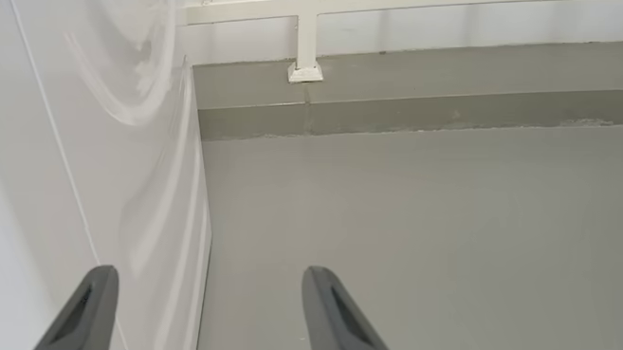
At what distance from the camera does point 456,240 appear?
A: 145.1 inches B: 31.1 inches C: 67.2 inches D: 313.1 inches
B
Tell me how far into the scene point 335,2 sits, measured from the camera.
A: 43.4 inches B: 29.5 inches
A
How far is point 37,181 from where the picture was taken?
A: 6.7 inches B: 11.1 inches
A
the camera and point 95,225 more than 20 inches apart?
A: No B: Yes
A
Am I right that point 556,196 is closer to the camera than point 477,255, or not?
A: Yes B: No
B
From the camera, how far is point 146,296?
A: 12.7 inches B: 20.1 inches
A
